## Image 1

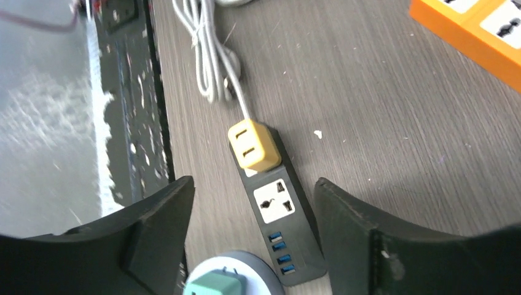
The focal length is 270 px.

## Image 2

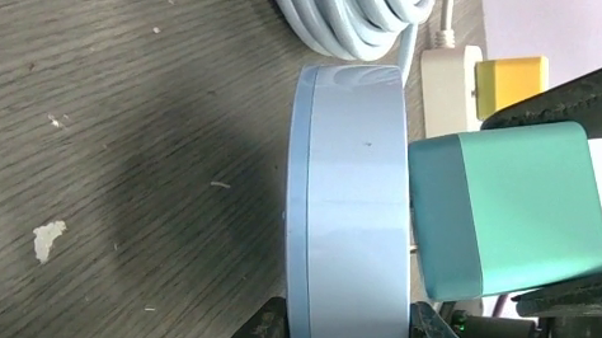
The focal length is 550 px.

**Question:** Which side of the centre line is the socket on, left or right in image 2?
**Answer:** right

